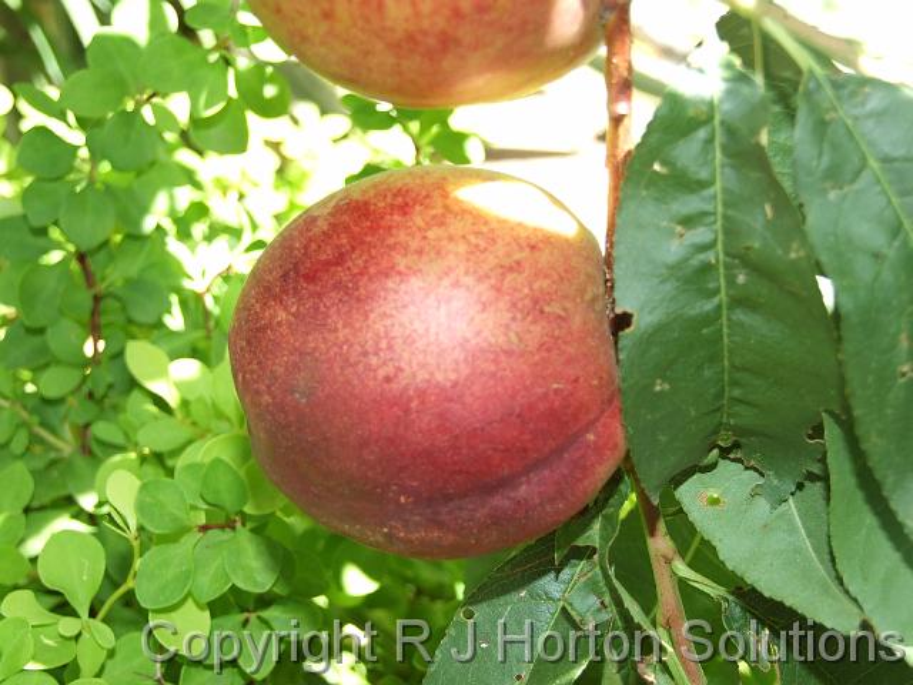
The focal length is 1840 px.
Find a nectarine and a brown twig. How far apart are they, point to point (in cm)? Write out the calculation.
Nectarine: pixel (432, 361), depth: about 31.1 cm
Brown twig: pixel (94, 304), depth: about 46.1 cm
Difference across the image: about 8.7 cm
Depth difference = 46.1 - 31.1 = 15.0 cm
Distance = sqrt(difference across the image^2 + depth difference^2) = sqrt(8.7^2 + 15.0^2) = 17.3 cm
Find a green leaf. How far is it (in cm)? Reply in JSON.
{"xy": [719, 300], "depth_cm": 32.0}
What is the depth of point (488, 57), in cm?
32.4
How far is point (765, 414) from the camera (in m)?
0.33
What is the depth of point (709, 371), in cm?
32.5
